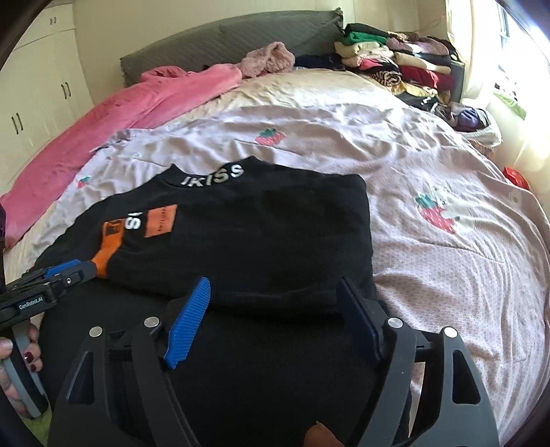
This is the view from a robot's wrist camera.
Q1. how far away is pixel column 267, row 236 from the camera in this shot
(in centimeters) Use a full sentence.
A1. The z-distance from the camera to pixel column 267, row 236 is 20.4 cm.

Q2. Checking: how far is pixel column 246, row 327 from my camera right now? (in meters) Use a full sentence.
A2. From where the picture was taken, pixel column 246, row 327 is about 0.146 m away.

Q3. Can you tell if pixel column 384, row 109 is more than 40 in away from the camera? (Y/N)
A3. N

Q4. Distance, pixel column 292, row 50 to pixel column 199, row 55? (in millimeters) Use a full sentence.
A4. The vector from pixel column 292, row 50 to pixel column 199, row 55 has a length of 827 mm.

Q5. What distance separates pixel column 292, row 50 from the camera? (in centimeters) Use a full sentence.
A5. From the viewpoint of this photo, pixel column 292, row 50 is 131.2 cm away.

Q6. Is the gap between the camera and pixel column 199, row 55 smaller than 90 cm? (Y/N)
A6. N

